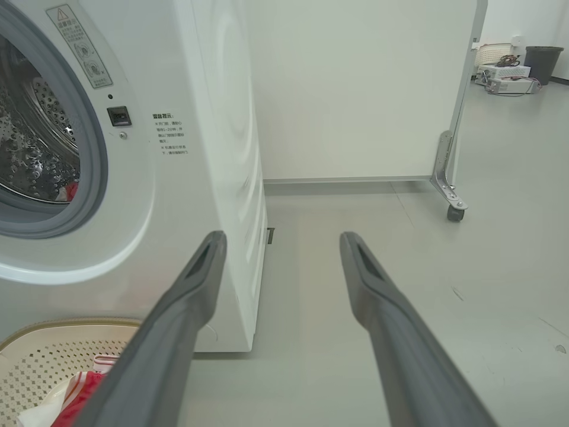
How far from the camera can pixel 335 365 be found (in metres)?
0.501

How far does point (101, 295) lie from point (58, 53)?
318mm

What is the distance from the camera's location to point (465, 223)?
858 millimetres

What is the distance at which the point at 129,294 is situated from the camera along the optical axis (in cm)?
41.6

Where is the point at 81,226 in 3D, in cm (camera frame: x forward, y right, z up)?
(37.6, -27.6, -1.7)

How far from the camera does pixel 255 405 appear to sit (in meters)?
0.446

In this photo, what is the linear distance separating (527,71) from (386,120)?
8.992 ft

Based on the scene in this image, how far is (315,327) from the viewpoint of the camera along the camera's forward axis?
0.576m

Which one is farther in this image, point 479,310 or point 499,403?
point 479,310

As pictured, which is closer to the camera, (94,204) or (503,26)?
(94,204)

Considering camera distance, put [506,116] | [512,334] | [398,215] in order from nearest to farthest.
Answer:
[512,334] < [398,215] < [506,116]

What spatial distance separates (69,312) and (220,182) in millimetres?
348

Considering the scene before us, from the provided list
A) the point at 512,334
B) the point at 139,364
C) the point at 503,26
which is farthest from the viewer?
the point at 503,26

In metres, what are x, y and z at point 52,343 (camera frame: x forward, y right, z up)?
(0.444, -0.391, -0.217)

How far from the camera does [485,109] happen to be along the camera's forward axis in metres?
1.968

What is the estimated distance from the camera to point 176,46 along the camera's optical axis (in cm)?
25.8

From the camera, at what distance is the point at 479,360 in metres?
0.496

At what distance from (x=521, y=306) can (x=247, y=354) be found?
1.864 feet

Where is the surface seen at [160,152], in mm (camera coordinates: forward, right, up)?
(303, -131, 65)

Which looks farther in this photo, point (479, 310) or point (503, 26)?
point (503, 26)

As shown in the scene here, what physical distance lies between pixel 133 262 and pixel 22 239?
0.567 feet

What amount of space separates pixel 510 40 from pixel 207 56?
357.9 centimetres

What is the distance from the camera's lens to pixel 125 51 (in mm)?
259
